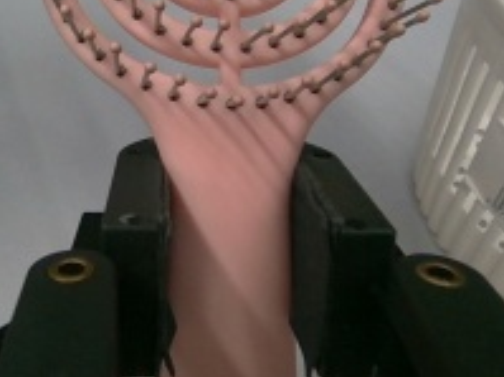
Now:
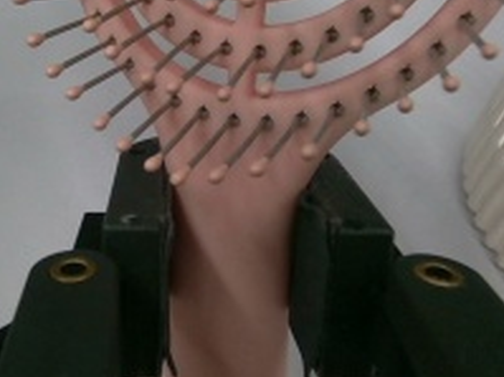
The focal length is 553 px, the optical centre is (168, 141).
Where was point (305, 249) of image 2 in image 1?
on the gripper
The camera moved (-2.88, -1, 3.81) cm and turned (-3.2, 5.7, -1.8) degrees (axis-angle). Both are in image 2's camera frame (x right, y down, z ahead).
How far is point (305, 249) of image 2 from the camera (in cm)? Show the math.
Match in image 1: it moves with the camera, so can't triangulate
Estimated depth ≈ 8.0 cm
